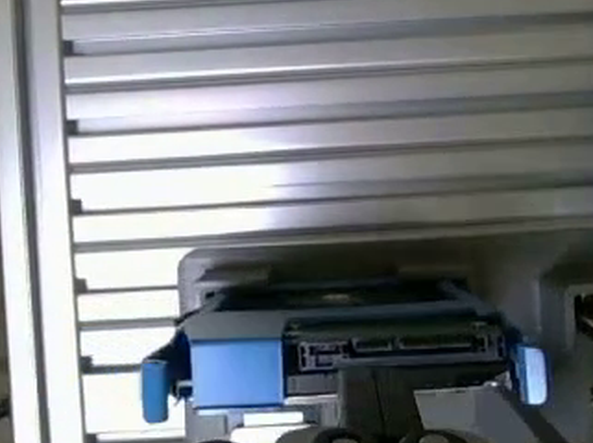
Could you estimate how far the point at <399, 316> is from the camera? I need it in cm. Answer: 23.3 cm
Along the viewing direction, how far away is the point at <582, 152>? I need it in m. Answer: 0.359 m
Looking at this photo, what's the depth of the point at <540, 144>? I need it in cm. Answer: 35.9 cm
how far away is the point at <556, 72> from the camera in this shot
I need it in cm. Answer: 35.6 cm
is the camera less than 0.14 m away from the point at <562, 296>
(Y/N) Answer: N
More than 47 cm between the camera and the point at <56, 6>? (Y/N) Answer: N
